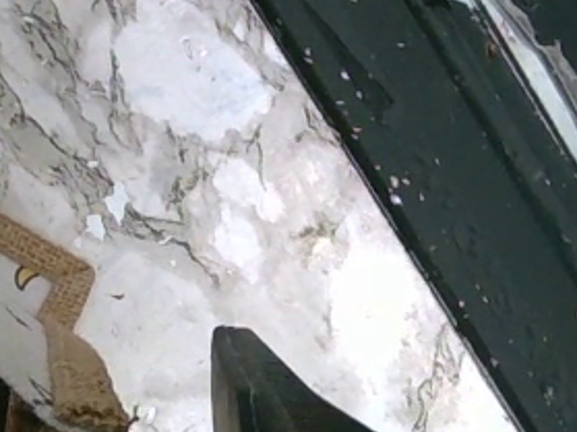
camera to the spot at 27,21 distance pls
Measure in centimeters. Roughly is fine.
Around 25 cm.
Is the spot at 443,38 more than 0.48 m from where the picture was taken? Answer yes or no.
No.
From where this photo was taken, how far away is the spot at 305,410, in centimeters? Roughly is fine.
Around 10 cm.
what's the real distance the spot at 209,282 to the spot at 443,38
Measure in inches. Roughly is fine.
Around 5 in.
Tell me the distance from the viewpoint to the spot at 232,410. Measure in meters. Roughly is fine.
Around 0.11 m.
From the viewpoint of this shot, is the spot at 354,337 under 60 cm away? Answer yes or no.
Yes.
